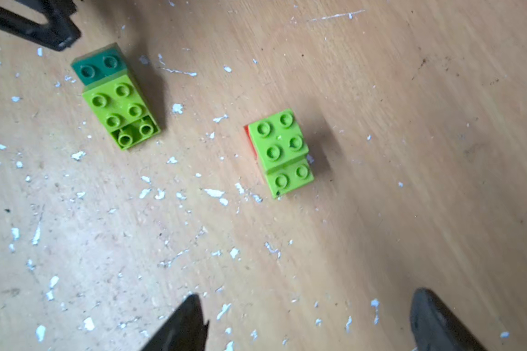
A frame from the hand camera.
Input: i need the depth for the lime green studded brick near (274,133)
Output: 20.5 cm
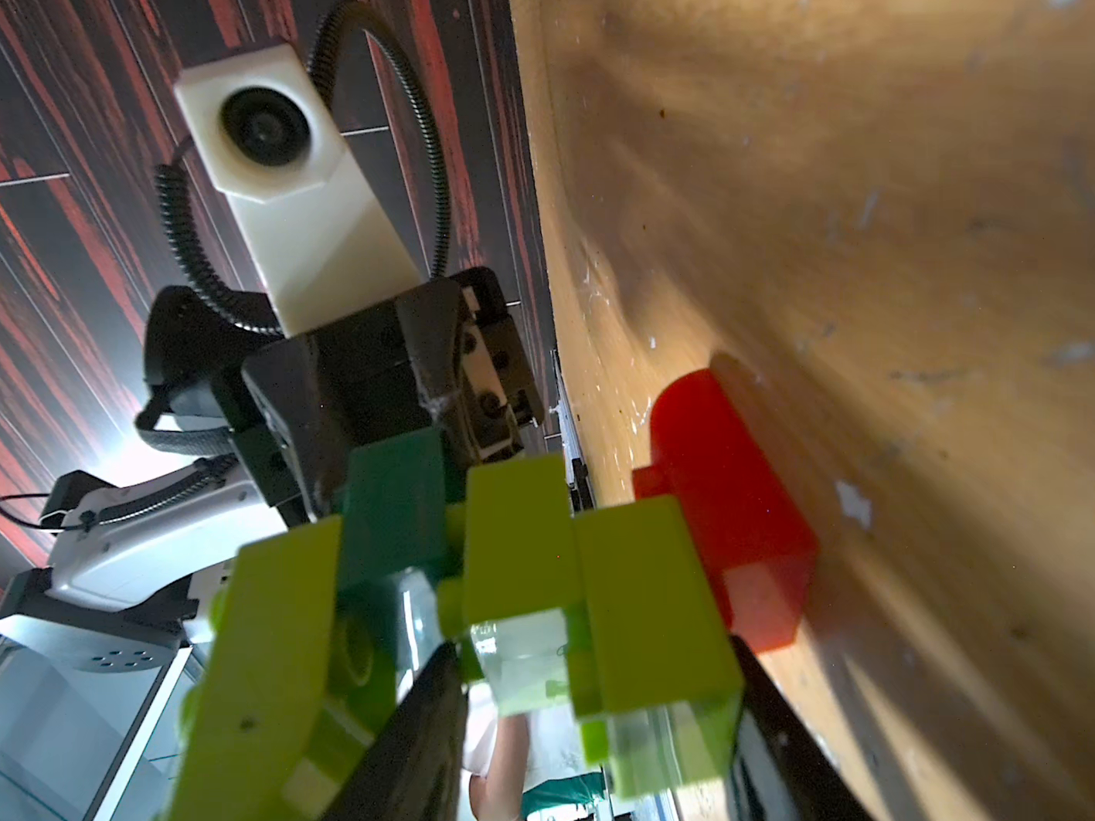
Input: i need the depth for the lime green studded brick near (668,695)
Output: 6.7 cm
